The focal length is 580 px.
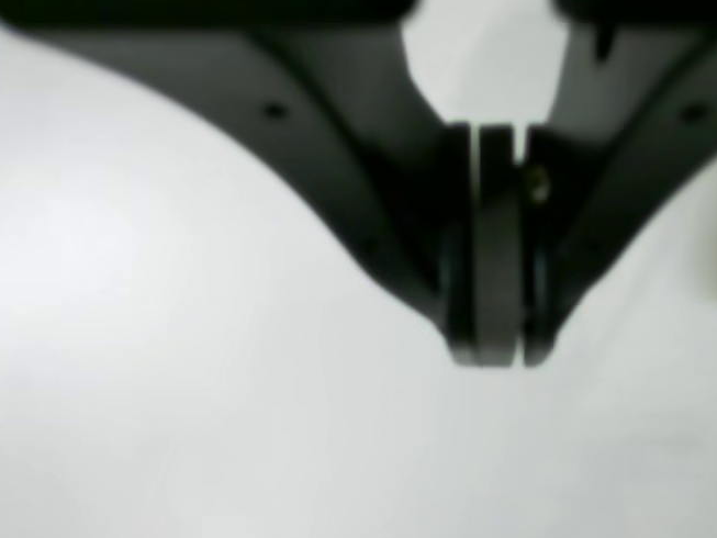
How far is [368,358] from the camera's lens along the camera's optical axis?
0.204 meters

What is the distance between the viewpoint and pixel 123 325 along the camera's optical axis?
21.9 cm

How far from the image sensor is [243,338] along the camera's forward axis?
21.2cm

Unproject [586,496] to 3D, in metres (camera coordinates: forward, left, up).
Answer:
(0.190, -0.077, -0.079)

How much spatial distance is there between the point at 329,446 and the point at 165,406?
0.056m

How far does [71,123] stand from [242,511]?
140 mm

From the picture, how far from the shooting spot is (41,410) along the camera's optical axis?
22.5cm

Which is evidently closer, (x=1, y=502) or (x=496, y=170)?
(x=496, y=170)

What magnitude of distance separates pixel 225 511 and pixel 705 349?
6.80 inches

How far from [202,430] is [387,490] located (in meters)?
0.066

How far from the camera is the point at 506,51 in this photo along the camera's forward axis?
0.189 m

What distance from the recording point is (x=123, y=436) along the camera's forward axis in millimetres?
220

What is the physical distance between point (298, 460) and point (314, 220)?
0.082 m

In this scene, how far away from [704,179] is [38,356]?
23.0cm

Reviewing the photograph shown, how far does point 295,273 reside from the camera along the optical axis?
207mm

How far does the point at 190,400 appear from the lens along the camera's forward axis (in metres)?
0.216

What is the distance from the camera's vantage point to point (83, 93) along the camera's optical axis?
0.718 feet

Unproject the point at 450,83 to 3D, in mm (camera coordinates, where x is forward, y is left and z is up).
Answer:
(193, -30, 61)

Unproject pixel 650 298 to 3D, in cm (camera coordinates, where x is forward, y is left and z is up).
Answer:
(18.3, -9.7, -1.0)
